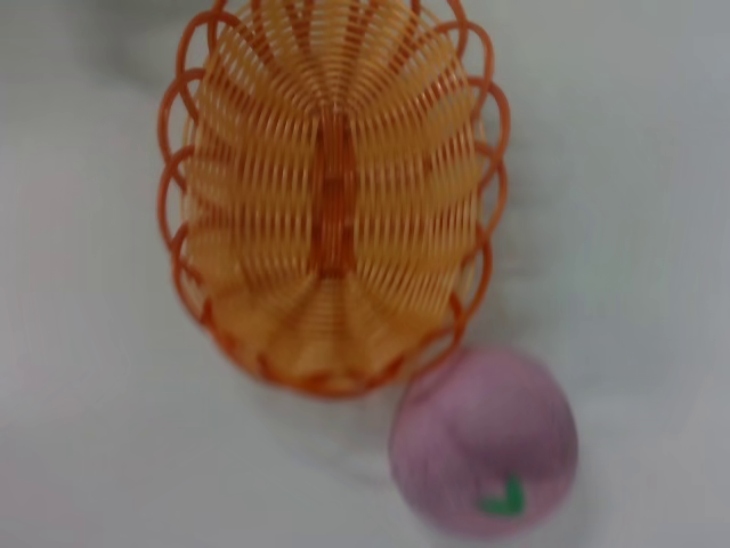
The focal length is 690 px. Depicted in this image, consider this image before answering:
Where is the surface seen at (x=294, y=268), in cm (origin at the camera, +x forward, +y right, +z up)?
(27.6, -3.1, 0.3)

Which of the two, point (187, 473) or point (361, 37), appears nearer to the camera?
point (187, 473)

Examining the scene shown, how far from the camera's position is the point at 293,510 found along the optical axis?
0.821ft

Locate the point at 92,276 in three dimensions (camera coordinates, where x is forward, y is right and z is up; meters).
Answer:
(0.272, -0.109, 0.000)

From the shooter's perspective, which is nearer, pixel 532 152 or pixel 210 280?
pixel 210 280

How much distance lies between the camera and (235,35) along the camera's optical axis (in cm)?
28.5

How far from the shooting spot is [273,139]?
0.954 feet

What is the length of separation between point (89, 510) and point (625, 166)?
0.26 m

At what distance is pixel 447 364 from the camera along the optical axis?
0.790 ft

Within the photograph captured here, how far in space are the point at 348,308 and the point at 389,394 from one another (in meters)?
0.04

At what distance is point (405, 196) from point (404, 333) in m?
0.06

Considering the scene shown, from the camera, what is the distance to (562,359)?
0.915 feet

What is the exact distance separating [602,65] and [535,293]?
0.403 ft

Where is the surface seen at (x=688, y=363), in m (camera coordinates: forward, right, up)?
(0.284, 0.129, -0.036)

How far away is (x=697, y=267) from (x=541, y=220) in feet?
0.23

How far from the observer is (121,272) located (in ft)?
0.90

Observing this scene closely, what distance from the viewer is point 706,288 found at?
0.30m

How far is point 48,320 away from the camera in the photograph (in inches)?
10.43

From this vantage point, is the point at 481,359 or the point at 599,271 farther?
the point at 599,271

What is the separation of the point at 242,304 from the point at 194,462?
0.06 meters

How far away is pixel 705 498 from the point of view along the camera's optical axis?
26.6 centimetres
